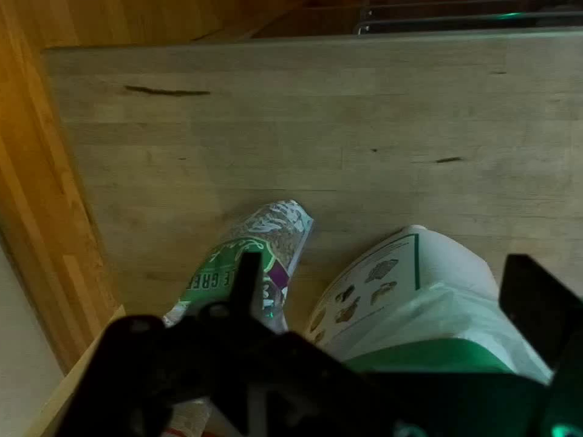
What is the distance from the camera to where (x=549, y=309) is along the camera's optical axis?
12.8cm

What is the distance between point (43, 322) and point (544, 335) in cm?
232.8

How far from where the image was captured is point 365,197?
432mm

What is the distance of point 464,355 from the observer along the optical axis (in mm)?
243

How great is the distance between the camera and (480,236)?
431 millimetres

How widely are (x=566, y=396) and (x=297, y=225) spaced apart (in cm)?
34.7

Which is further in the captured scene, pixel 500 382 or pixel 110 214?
pixel 110 214

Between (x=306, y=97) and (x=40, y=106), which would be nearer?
(x=306, y=97)

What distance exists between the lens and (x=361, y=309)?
35.8 cm

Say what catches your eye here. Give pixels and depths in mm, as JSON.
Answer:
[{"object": "wooden bench", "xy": [390, 122], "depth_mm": 390}, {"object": "bin", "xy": [420, 297], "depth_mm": 305}, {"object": "pack", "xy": [265, 243], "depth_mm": 371}]

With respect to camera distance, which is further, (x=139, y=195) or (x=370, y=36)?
(x=139, y=195)

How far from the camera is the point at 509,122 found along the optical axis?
1.217 ft

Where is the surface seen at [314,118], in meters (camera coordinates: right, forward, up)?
(0.021, 0.401, 0.091)

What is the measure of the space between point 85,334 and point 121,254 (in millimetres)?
1783

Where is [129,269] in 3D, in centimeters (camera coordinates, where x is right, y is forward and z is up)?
(-19.4, 53.6, -6.1)

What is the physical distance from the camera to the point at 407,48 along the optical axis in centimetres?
35.6

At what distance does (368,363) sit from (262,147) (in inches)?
9.16

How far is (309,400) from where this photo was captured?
0.079m
